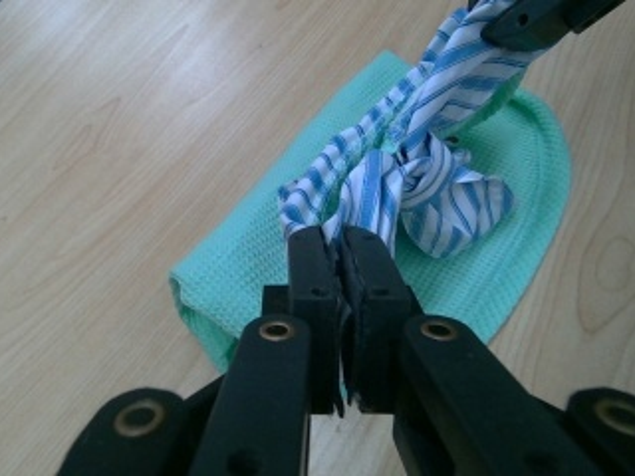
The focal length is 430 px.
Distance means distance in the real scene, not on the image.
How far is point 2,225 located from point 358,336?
0.794 ft

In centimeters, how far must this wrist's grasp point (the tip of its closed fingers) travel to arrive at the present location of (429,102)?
6.1

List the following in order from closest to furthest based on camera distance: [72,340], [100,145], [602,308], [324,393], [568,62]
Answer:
[324,393] < [602,308] < [72,340] < [568,62] < [100,145]

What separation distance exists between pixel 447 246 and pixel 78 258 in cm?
18.0

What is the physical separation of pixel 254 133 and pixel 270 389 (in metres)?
0.20

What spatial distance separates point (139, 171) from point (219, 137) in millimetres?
49

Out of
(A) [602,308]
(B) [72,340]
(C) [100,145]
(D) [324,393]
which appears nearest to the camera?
(D) [324,393]

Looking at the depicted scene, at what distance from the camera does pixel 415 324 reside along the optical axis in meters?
0.07

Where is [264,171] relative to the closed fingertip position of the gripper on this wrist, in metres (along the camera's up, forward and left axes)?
(0.042, 0.110, 0.029)

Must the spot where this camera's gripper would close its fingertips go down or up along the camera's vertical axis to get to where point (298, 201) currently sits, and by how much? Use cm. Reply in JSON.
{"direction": "up", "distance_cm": 2.0}

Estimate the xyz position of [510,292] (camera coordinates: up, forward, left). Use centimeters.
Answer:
(-2.2, 17.9, -7.7)

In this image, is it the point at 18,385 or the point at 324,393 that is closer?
the point at 324,393

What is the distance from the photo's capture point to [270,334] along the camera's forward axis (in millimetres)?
72

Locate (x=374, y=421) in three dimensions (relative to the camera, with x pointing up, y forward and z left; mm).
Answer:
(-70, 165, -21)

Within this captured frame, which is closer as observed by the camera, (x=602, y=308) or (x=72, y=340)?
(x=602, y=308)

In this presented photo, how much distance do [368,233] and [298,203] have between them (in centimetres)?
4.9

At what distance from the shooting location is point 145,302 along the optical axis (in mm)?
199

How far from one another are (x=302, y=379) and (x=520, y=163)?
179 mm

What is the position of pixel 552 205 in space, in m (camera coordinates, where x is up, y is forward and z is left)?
(0.014, 0.191, -0.100)

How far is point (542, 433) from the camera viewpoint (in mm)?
52

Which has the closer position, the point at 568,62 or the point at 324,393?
the point at 324,393

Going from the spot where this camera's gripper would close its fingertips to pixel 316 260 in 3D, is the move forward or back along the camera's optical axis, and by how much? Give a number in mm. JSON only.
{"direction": "back", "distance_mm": 21}

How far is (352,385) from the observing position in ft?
0.28

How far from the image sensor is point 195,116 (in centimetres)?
24.9

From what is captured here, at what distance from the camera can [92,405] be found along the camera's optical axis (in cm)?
18.1

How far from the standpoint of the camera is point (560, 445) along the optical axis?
0.166ft

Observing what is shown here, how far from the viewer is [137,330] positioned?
19.4 cm
